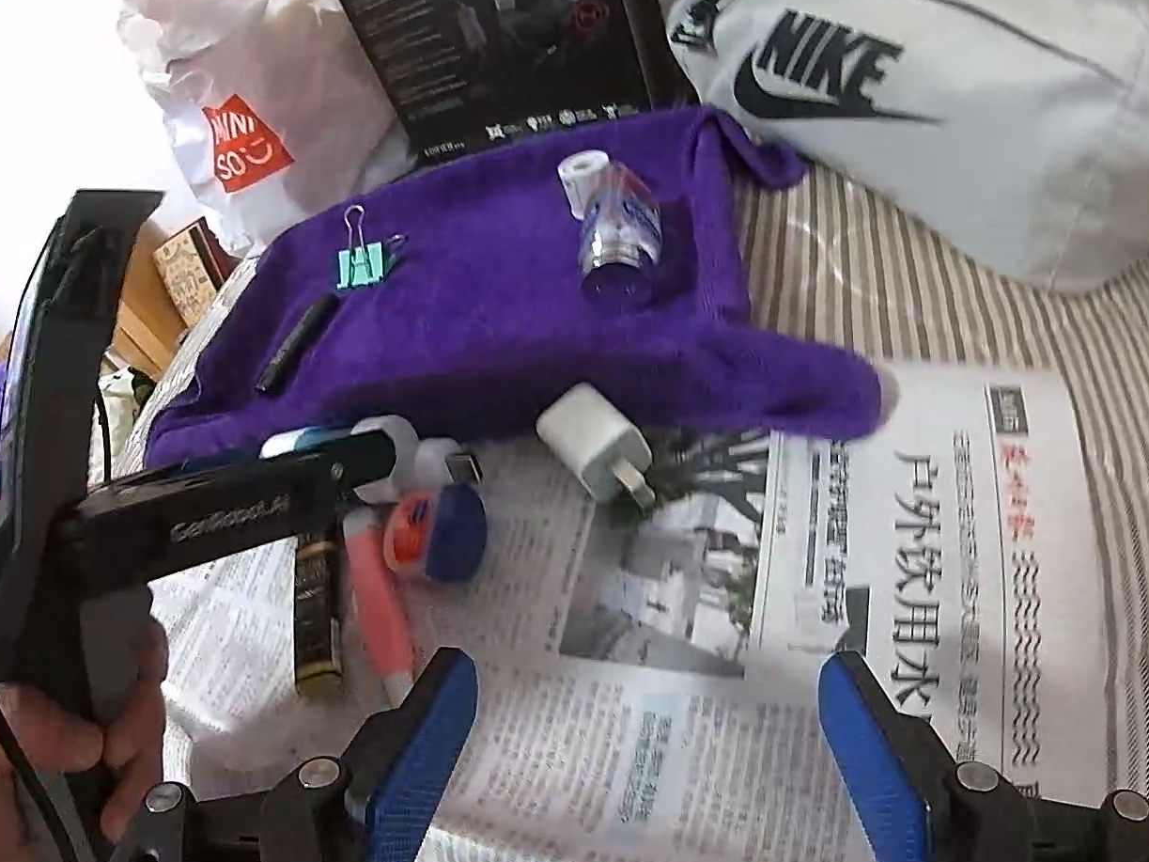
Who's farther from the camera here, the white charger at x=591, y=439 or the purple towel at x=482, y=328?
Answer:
The purple towel, by depth.
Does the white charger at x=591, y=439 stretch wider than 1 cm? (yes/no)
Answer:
yes
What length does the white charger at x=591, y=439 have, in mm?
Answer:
It comes to about 49 mm.
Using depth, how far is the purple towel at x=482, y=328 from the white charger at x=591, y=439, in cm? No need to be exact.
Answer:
Roughly 12 cm.
